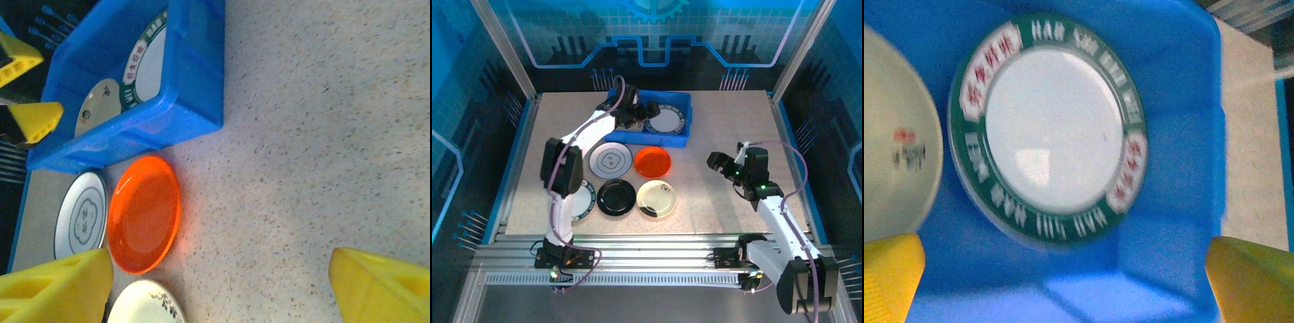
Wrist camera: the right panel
Q: How far must the end effector move forward until its tips are level with the pale plate at 869,154 in inches? A rough figure will do.
A: Approximately 3 in.
Q: Would you say the pale plate at 869,154 is left or right of the gripper?
A: Hmm, left.
